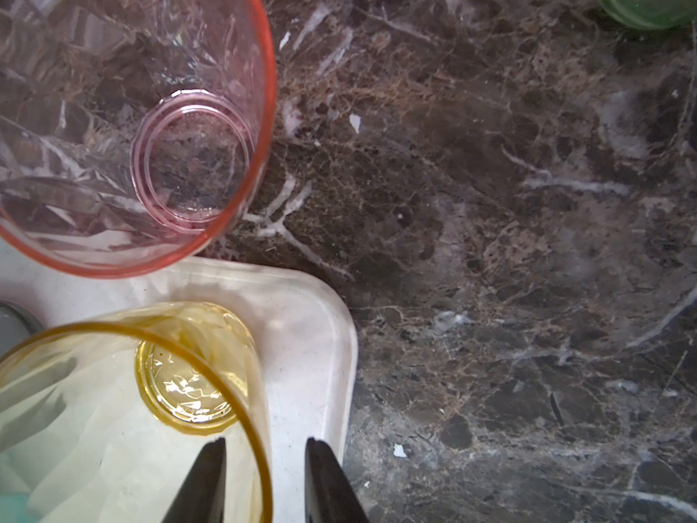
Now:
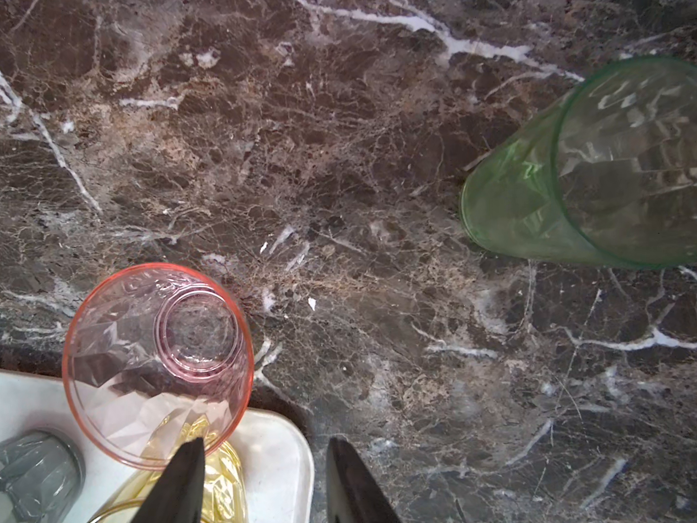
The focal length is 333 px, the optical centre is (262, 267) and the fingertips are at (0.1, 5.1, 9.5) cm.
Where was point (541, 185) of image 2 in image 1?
out of view
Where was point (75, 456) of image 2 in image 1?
[33, 329]
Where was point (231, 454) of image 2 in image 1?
[241, 325]
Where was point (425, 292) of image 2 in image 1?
[525, 99]
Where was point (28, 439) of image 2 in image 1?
out of view
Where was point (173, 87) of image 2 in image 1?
out of view
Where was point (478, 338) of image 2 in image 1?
[601, 167]
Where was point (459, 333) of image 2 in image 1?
[573, 159]
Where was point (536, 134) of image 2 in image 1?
out of view
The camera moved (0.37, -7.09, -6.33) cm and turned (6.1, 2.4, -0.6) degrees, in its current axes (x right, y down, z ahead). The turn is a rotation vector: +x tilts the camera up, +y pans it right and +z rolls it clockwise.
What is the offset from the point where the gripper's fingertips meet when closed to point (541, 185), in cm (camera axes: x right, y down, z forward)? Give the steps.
Same point in image 1: out of view, so can't triangulate
Depth by eye ~ 14.5 cm
Right of the camera ~ 12.2 cm
Down from the camera ~ -3.3 cm
Offset = (right, down, depth) - fingertips = (12.2, -3.3, 14.5) - (0.1, 5.1, 9.5) = (12.1, -8.4, 5.0) cm
Between the fingers? no
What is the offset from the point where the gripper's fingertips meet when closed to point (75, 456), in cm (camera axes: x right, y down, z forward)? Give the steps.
Same point in image 1: (33, 329)
Lens distortion: small, but non-square pixels can throw off triangulation
Depth by eye ~ 22.5 cm
Right of the camera ~ -12.7 cm
Down from the camera ~ 11.9 cm
Offset = (right, down, depth) - fingertips = (-12.7, 11.9, 22.5) - (0.1, 5.1, 9.5) = (-12.8, 6.8, 13.0) cm
Between the fingers? no
